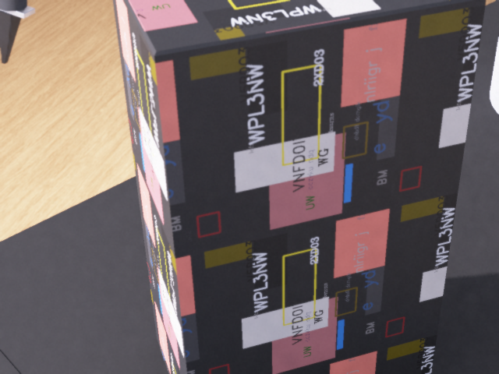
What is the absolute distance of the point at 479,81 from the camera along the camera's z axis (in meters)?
0.510

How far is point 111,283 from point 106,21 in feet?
10.898

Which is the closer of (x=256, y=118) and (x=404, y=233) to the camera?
(x=256, y=118)

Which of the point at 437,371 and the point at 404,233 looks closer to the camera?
the point at 404,233

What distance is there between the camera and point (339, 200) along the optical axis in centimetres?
25.7

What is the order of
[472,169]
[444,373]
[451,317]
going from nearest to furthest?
[444,373] → [451,317] → [472,169]

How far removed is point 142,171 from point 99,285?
0.112m

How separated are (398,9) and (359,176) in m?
0.052

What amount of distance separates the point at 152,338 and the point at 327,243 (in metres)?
0.115

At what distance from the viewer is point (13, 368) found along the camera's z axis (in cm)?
33.8

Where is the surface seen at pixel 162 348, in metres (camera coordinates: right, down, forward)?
(-0.034, 0.063, 0.336)

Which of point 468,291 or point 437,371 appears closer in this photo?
point 437,371

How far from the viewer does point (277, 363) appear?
0.290 meters

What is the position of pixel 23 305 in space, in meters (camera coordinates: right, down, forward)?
(-0.096, 0.051, 0.367)

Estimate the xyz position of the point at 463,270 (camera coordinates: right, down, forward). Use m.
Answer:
(0.094, 0.037, 0.378)

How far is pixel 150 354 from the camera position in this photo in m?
0.343

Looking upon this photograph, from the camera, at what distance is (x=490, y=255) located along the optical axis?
1.264 feet

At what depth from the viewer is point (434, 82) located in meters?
0.243

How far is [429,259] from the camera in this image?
0.285 metres

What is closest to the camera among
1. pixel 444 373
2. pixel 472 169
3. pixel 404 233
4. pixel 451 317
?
pixel 404 233

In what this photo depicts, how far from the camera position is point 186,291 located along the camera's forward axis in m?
0.258

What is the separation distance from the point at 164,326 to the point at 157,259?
3.3 centimetres

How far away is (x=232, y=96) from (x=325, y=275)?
0.252 ft
